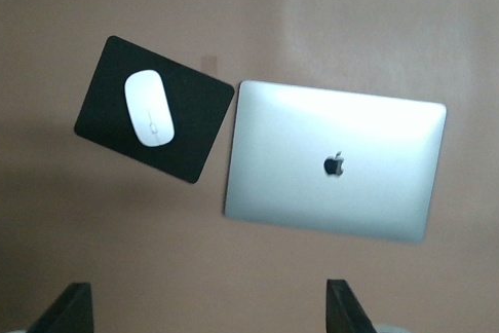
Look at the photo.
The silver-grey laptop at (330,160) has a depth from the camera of 58.7 cm.
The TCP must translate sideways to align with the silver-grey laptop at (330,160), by 14.8 cm right.
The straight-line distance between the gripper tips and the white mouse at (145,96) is 44.7 cm.
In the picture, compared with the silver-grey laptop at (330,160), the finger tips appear lower.
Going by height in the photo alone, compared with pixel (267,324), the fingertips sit higher.
